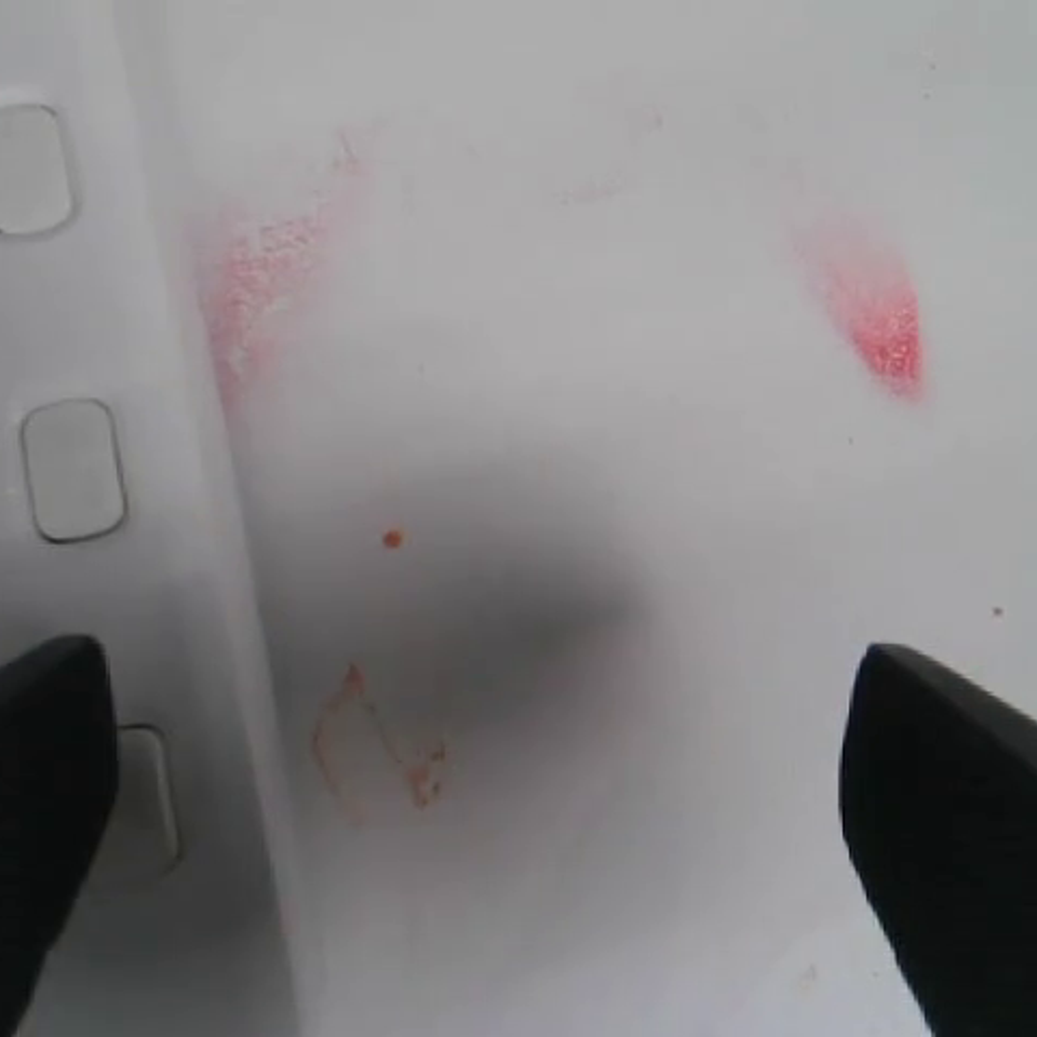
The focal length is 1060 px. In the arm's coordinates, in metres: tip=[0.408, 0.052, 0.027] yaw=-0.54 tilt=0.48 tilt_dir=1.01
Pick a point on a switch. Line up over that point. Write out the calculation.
Switch: pixel (68, 437)
Where the gripper would land: (467, 728)
Gap right in the picture ≈ -0.054 m
Gap up in the picture ≈ 0.039 m
Picture right, in the arm's axes = (cos(yaw), sin(yaw)) = (cos(-0.54), sin(-0.54)) = (0.858, -0.514)
Picture up, in the arm's axes = (-sin(yaw), cos(yaw)) = (0.514, 0.858)
Move = gap right * picture right + gap up * picture up = -0.054 * (0.858, -0.514) + 0.039 * (0.514, 0.858) = (-0.026, 0.061) m
Target = tip + move = (0.408, 0.052) + (-0.026, 0.061) = (0.382, 0.113) m
Distance to move = sqrt((-0.026)^2 + 0.061^2) = 0.066 m
Lined up before the move (within 0.02 m)? 0.066 >= 0.02, so no
